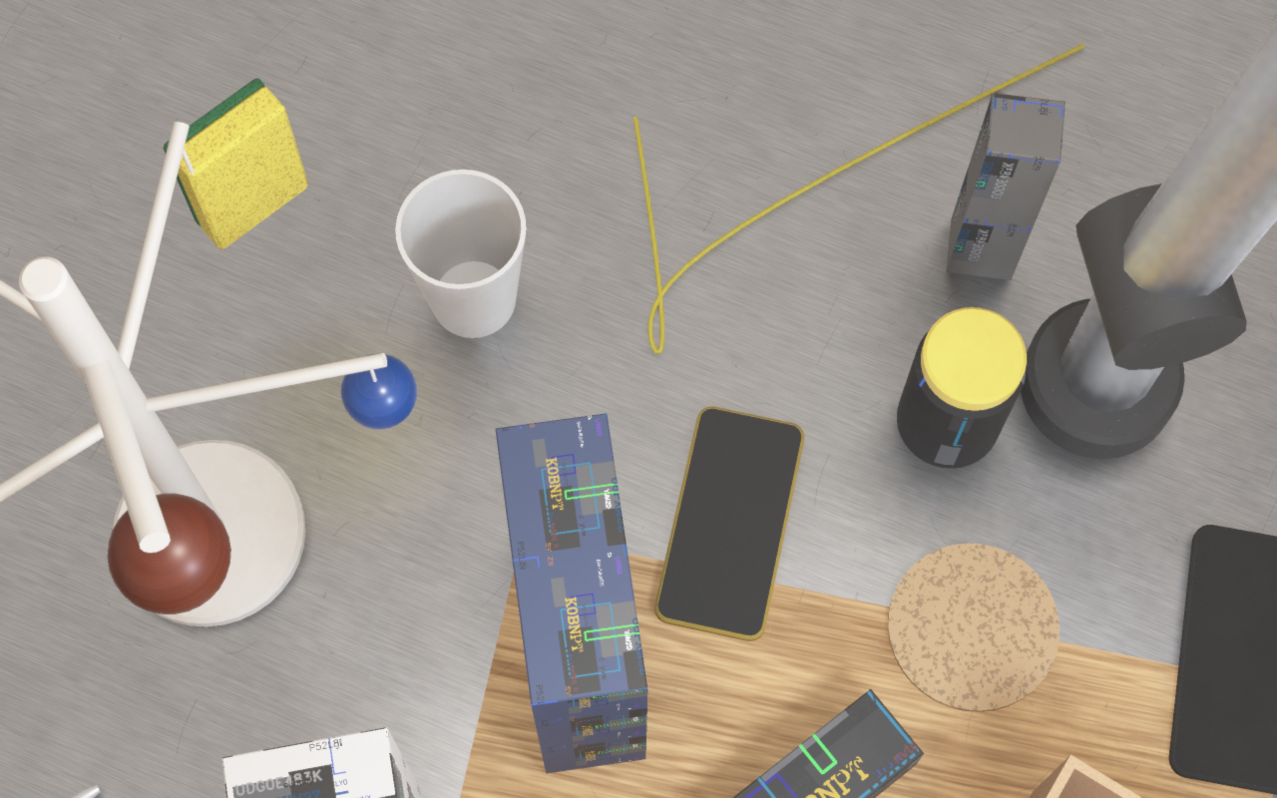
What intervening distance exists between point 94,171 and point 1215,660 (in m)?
0.78

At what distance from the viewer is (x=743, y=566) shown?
4.392 feet

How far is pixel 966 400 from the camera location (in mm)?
1258

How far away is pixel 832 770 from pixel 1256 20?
59.9cm

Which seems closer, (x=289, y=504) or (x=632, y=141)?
(x=289, y=504)

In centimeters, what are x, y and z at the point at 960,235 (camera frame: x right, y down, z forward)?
(20.0, -10.1, 135.9)

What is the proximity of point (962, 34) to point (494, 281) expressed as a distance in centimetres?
39.2

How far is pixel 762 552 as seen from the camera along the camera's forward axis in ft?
4.40

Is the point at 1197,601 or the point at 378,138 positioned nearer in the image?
the point at 1197,601

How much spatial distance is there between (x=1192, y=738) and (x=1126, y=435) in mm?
186

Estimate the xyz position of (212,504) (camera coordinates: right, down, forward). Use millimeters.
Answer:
(-254, 63, 1304)

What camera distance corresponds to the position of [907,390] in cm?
132.1

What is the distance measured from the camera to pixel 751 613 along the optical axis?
1.33 metres

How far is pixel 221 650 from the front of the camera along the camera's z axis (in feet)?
4.36

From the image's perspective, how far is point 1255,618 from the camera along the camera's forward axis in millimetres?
1328

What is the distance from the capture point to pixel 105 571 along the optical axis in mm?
1347
